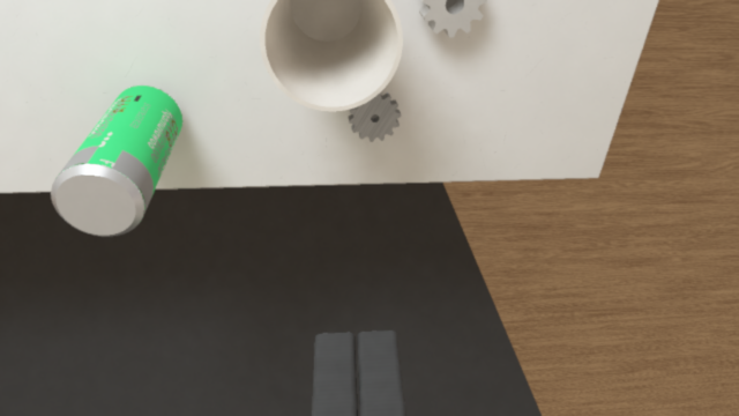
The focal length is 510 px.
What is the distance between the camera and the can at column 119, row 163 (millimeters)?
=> 311 millimeters
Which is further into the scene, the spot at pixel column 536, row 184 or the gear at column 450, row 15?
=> the spot at pixel column 536, row 184
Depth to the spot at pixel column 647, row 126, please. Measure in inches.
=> 50 inches
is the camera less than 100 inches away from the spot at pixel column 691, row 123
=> yes
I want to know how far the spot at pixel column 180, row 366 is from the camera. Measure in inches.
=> 28 inches
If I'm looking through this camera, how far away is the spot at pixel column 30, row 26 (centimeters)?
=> 37 centimeters
